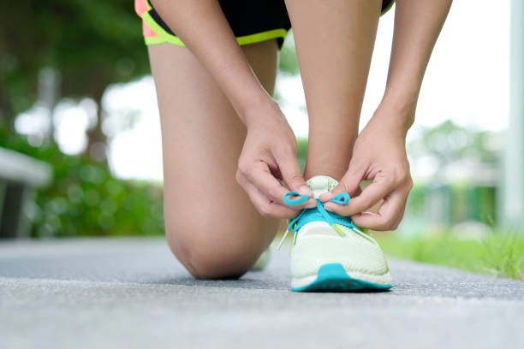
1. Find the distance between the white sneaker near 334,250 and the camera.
808 millimetres
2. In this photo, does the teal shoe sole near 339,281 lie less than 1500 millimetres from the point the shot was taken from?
Yes
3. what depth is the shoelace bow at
842 millimetres
